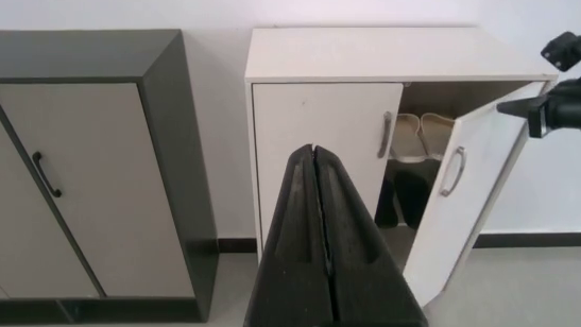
Kindly provide the distance between the cabinet near (x=393, y=54) and the spot at (x=499, y=72).
1: 18 cm 2: 25 cm
Answer:
1
Compute the depth of the cabinet near (x=393, y=54) in camera coordinates.
1: 66 cm 2: 140 cm
Answer:
1
Is the spot at (x=49, y=316) nearer to the camera than the door near (x=468, y=210), or the other way round?
1: the spot at (x=49, y=316) 2: the door near (x=468, y=210)
Answer:
2
